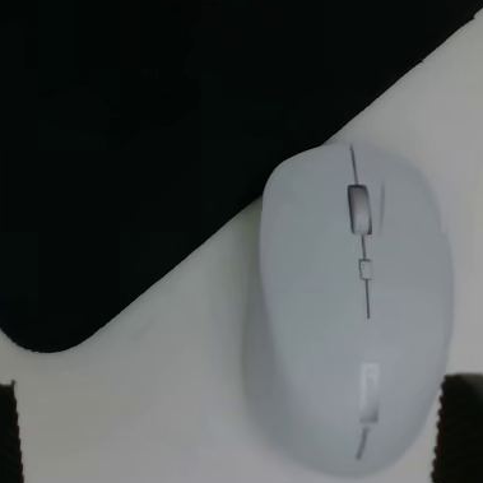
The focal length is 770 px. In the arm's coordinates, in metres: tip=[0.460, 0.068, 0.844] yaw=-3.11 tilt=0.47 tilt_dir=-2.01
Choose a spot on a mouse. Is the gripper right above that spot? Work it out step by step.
Mouse: pixel (351, 307)
Where the gripper would land: (127, 314)
Error right in the image ≈ 0.061 m
Error up in the image ≈ 0.004 m
Image right, in the arm's axes = (cos(yaw), sin(yaw)) = (cos(-3.11), sin(-3.11)) = (-1.000, -0.032)
Image up, in the arm's axes = (-sin(yaw), cos(yaw)) = (0.032, -1.000)
Move = error right × image right + error up × image up = 0.061 × (-1.000, -0.032) + 0.004 × (0.032, -1.000) = (-0.061, -0.006) m
Target = tip + move = (0.460, 0.068) + (-0.061, -0.006) = (0.399, 0.062) m
Length of the move = √((-0.061)² + (-0.006)²) = 0.061 m
Lined up (within 0.02 m)? 0.061 ≥ 0.02, so no
